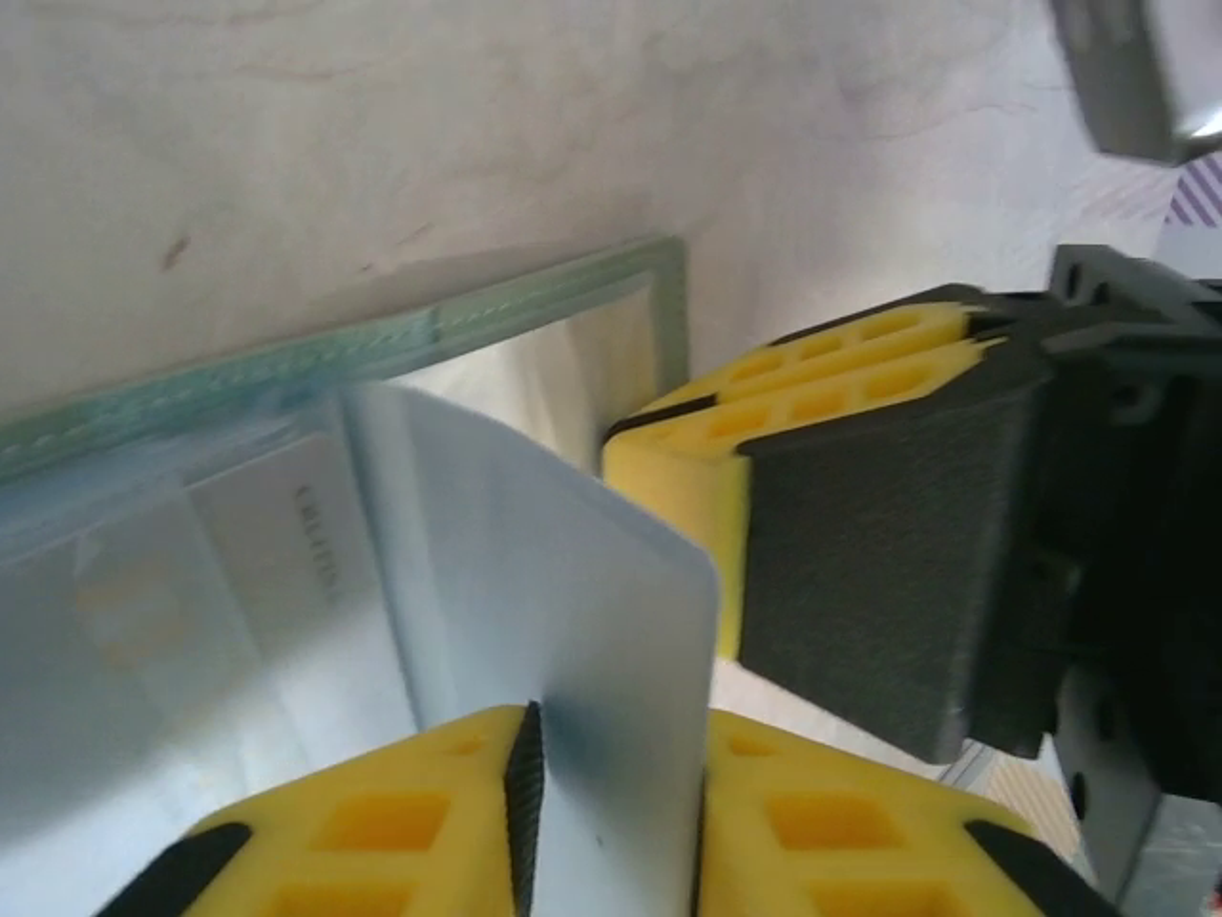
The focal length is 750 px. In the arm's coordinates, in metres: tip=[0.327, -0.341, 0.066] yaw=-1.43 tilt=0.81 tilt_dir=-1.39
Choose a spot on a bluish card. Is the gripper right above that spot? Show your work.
Bluish card: pixel (554, 631)
Going straight down, the gripper lands at: (476, 653)
Offset right in the image ≈ -0.004 m
Offset up in the image ≈ 0.018 m
Image right, in the arm's axes = (cos(yaw), sin(yaw)) = (cos(-1.43), sin(-1.43)) = (0.140, -0.990)
Image up, in the arm's axes = (-sin(yaw), cos(yaw)) = (0.990, 0.140)
Move = offset right * image right + offset up * image up = -0.004 * (0.140, -0.990) + 0.018 * (0.990, 0.140) = (0.017, 0.006) m
Goal = tip + move = (0.327, -0.341) + (0.017, 0.006) = (0.344, -0.335) m
Length of the move = sqrt(0.017^2 + 0.006^2) = 0.018 m
Lined up (within 0.02 m)? 0.018 < 0.02, so yes
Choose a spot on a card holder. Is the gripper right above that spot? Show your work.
Card holder: pixel (289, 373)
Going straight down, the gripper lands at: (476, 653)
Offset right in the image ≈ -0.011 m
Offset up in the image ≈ 0.041 m
Image right, in the arm's axes = (cos(yaw), sin(yaw)) = (cos(-1.43), sin(-1.43)) = (0.140, -0.990)
Image up, in the arm's axes = (-sin(yaw), cos(yaw)) = (0.990, 0.140)
Move = offset right * image right + offset up * image up = -0.011 * (0.140, -0.990) + 0.041 * (0.990, 0.140) = (0.039, 0.017) m
Goal = tip + move = (0.327, -0.341) + (0.039, 0.017) = (0.366, -0.324) m
Length of the move = sqrt(0.039^2 + 0.017^2) = 0.043 m
Lined up (within 0.02 m)? 0.043 >= 0.02, so no
